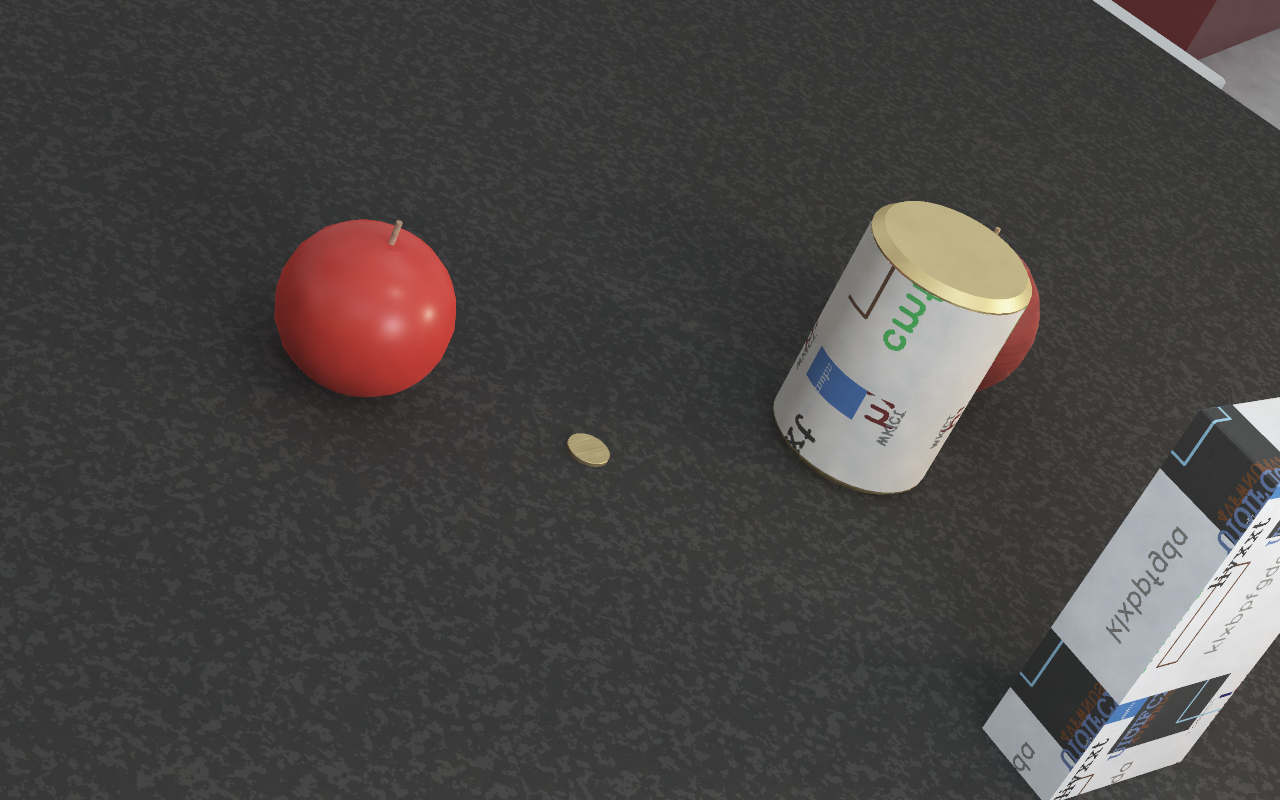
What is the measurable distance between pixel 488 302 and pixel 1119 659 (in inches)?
12.48

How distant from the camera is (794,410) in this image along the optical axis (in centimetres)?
96.4

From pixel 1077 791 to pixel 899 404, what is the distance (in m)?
0.177

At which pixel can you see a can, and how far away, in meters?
(901, 347), 0.920 meters

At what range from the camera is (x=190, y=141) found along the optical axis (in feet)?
3.212

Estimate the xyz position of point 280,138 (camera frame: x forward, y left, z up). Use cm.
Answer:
(100.9, 16.2, 11.8)

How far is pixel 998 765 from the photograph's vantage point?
861 mm

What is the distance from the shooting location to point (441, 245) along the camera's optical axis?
39.04 inches

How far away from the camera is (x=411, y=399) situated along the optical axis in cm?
89.7

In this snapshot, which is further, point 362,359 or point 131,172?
point 131,172

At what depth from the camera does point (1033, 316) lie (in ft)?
3.360

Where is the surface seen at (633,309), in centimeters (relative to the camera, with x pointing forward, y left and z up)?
(101.1, 0.3, 4.1)

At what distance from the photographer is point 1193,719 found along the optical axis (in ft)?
2.880

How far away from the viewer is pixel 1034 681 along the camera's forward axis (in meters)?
0.850

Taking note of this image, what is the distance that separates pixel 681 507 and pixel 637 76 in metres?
0.353

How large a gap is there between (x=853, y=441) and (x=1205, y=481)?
198mm

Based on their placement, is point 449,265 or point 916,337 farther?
point 449,265
